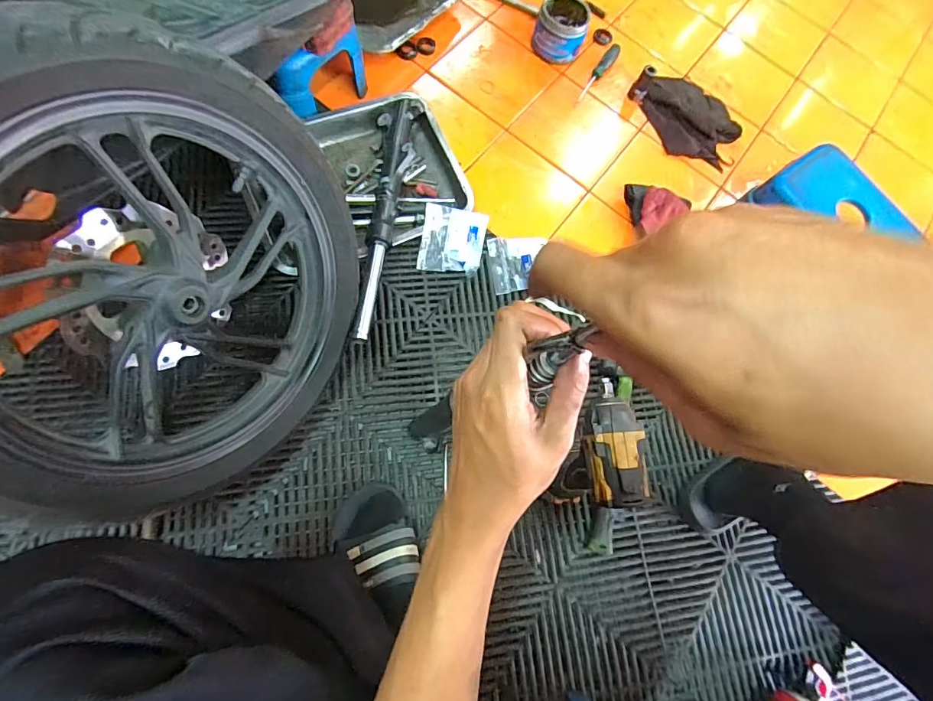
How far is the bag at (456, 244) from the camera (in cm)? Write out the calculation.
Edges: (457, 208), (446, 272)
Physical size across the line of sight ≈ 11.0 cm
Size in the image = √((457 - 446)² + (272 - 208)²) = 65 px
Focal length ≈ 450 px
Distance = focal length × physical size / size in the image = 450 × 11.0 / 65 = 76.2 cm
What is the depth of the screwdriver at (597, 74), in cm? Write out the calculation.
Edges: (618, 43), (580, 99)
Physical size across the line of sight ≈ 13.9 cm
Size in the image = √((618 - 580)² + (99 - 43)²) = 68 px
Distance = focal length × physical size / size in the image = 450 × 13.9 / 68 = 92.0 cm
